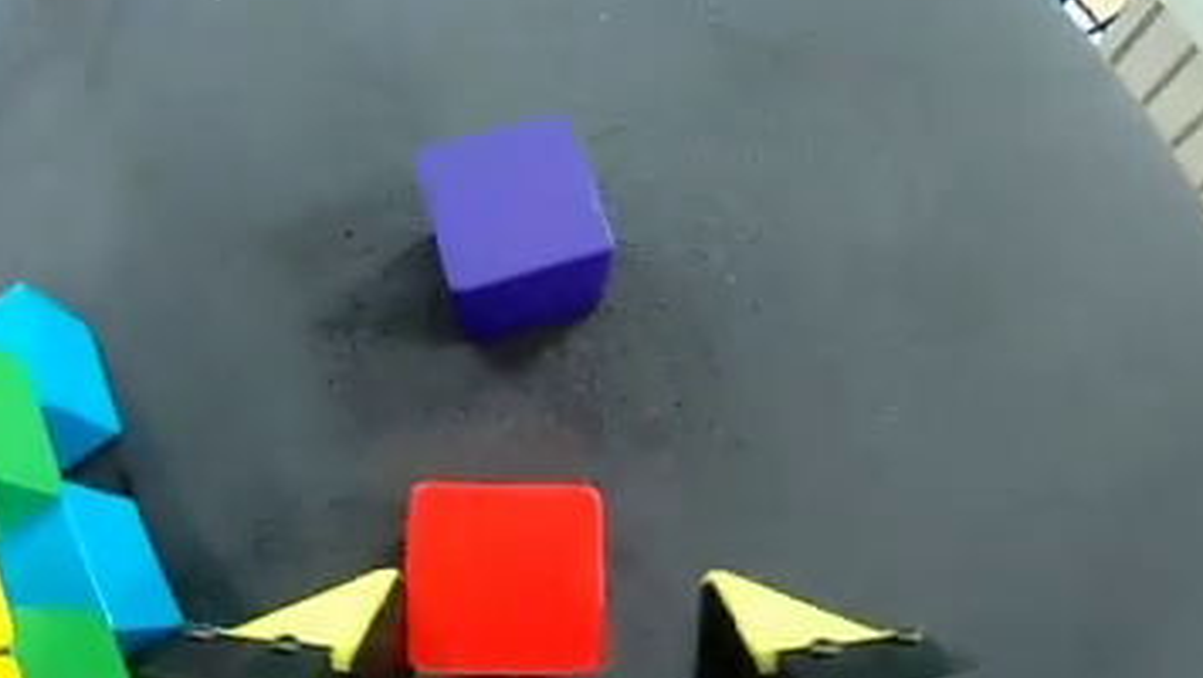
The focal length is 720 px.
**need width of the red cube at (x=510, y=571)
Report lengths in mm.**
The red cube at (x=510, y=571) is roughly 31 mm across.

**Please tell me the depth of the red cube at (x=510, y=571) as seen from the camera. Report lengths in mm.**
From the lens, the red cube at (x=510, y=571) is about 104 mm away.

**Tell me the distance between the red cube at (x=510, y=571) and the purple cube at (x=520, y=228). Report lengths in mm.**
The red cube at (x=510, y=571) and the purple cube at (x=520, y=228) are 58 mm apart.

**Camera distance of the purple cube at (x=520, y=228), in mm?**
Judging by eye, the purple cube at (x=520, y=228) is 125 mm from the camera.

